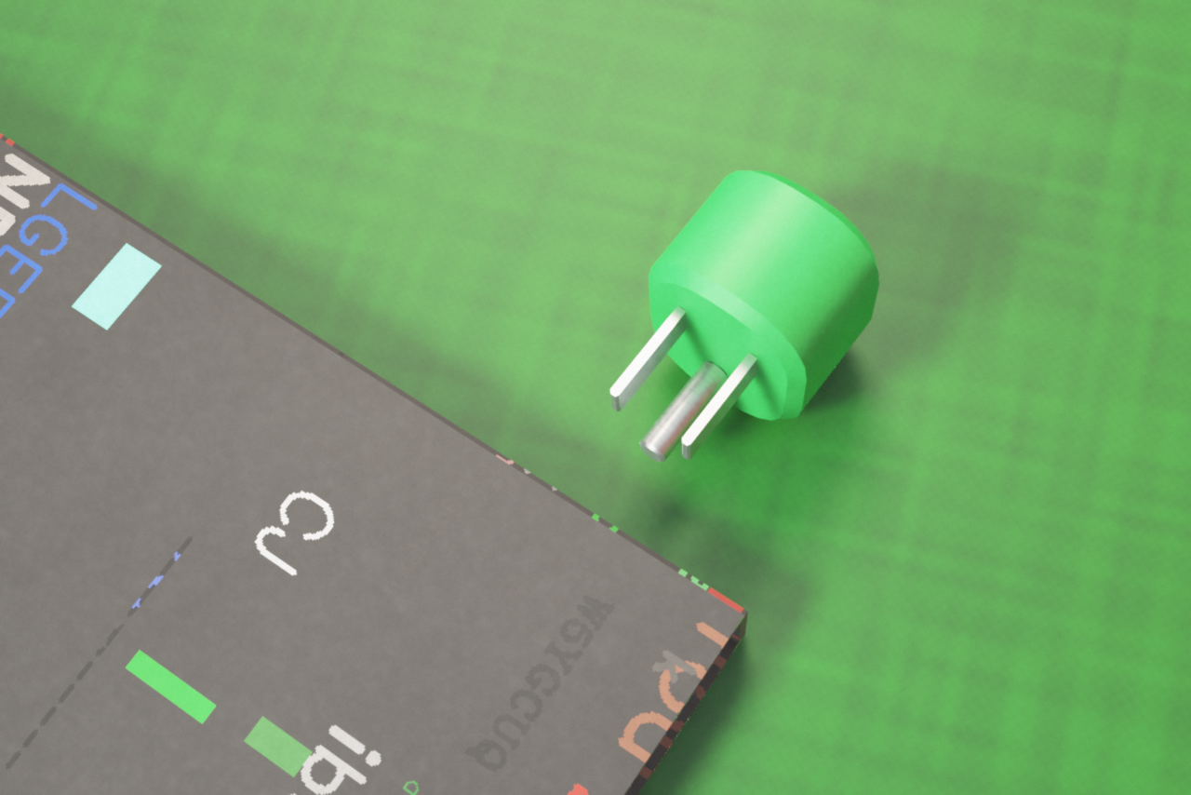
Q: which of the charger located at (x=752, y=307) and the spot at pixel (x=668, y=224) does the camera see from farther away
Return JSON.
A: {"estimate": "spot at pixel (x=668, y=224)"}
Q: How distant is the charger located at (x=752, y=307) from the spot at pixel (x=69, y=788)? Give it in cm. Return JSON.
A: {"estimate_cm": 11.7}
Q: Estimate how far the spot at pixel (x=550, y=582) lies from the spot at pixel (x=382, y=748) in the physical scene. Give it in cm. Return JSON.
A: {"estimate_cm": 3.3}
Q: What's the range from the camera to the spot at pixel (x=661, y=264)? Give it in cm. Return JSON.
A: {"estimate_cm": 25.1}
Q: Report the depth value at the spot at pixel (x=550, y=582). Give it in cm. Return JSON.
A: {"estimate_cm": 25.1}
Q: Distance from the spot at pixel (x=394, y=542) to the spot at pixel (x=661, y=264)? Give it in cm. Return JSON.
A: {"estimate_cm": 5.6}
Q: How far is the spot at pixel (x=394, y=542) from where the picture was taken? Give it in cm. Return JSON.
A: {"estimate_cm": 25.4}
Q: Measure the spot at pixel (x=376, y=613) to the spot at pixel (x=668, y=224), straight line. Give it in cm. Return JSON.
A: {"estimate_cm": 8.3}
